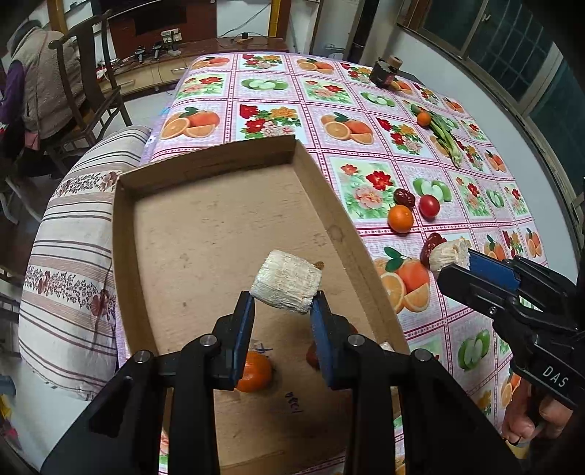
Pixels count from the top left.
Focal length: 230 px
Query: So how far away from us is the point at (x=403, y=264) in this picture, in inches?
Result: 9.2in
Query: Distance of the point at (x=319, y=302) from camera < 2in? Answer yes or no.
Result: no
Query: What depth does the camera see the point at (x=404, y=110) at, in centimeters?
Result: 39.0cm
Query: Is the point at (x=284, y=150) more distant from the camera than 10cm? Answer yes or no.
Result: yes
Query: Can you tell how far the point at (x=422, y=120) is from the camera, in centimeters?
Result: 35.8cm
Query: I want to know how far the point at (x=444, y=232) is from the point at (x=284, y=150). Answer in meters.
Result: 0.249m
